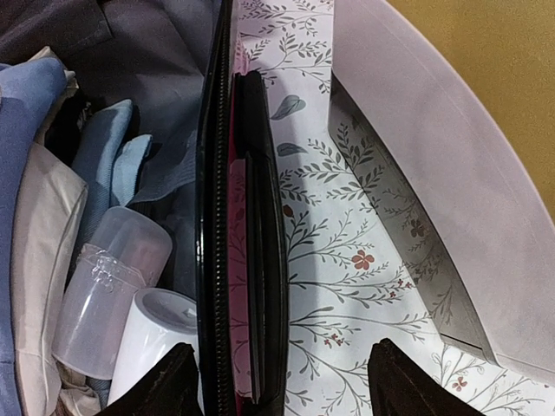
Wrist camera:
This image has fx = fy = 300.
Prompt: i need the depth for the spot at pixel [122, 292]
Use m.
Response: 0.140

Prompt: Compute the norm of the vector from the spot at pixel [122, 292] to the spot at pixel [456, 313]. Use m.
Response: 0.183

Prompt: i need the depth for the spot at pixel [297, 196]
Use m.
Response: 0.214

Prompt: Of the two, the spot at pixel [444, 172] and the spot at pixel [355, 64], which one is farther back?
Response: spot at pixel [355, 64]

Prompt: From this vantage point, how far off is the spot at pixel [351, 152]? Use m.
Response: 0.194

